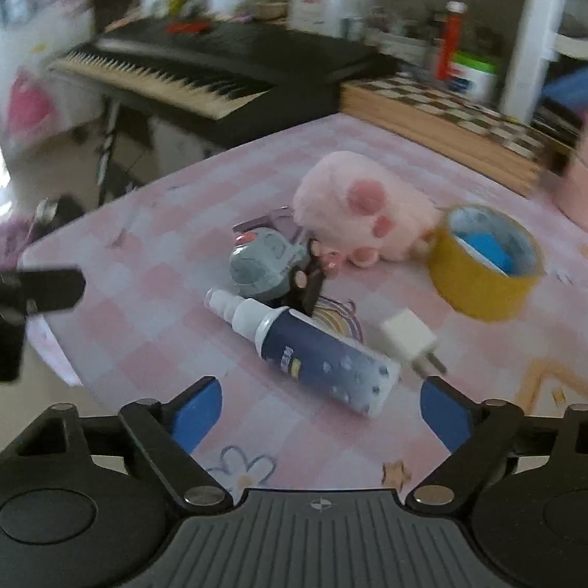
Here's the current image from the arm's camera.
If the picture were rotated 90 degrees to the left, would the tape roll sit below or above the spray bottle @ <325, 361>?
above
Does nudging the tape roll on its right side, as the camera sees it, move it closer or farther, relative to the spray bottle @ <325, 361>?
closer
